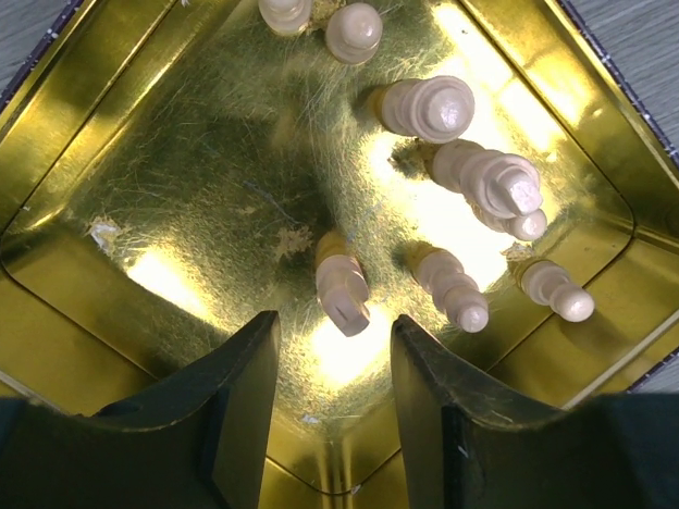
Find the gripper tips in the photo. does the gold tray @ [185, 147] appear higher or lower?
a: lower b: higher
b
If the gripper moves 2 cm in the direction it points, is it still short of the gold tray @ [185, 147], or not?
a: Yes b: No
a
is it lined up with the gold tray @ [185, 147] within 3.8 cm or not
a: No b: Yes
a
